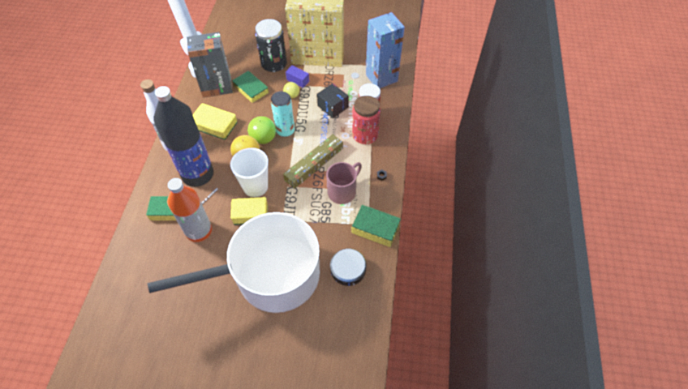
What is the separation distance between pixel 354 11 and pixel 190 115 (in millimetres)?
815

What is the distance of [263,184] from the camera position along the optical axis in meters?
1.280

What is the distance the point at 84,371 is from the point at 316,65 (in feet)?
3.412

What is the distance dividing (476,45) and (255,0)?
142.7cm

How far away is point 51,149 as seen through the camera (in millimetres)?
2356

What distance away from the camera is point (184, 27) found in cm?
141.5

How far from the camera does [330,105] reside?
1420mm

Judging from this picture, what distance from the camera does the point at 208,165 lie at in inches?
51.75

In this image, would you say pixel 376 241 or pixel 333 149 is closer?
pixel 376 241

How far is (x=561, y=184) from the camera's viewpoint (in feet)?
2.924

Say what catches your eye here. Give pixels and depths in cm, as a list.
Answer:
- sponge (376,225): 122.6 cm
- bottle (182,139): 117.4 cm
- box (384,49): 140.0 cm
- can (282,113): 134.3 cm

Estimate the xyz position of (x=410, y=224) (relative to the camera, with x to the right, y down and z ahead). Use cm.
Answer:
(28.4, 12.6, 214.1)

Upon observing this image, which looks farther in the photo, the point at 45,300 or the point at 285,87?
the point at 45,300

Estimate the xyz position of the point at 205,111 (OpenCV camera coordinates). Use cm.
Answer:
(-39.3, -23.6, 143.3)

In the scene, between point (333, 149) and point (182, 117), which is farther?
point (333, 149)

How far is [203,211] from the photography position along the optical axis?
118.8 centimetres

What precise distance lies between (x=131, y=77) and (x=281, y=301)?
198.4 centimetres

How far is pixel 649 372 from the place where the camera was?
1812 mm
